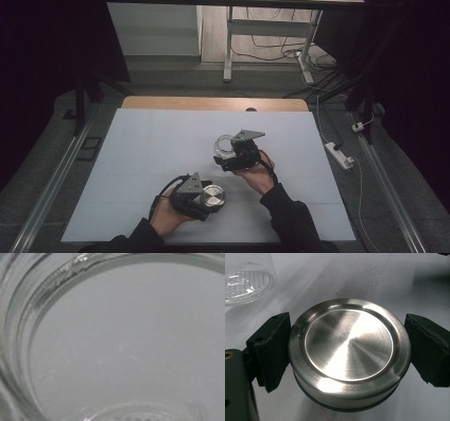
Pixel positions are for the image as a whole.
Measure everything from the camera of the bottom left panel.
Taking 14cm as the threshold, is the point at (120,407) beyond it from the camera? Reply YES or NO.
YES
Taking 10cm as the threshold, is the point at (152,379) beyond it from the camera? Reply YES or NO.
YES
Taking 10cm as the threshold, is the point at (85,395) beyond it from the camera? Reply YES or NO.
YES
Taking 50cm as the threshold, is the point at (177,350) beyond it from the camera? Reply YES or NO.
NO
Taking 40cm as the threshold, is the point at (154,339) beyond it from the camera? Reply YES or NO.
NO
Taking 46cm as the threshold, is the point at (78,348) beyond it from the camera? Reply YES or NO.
NO
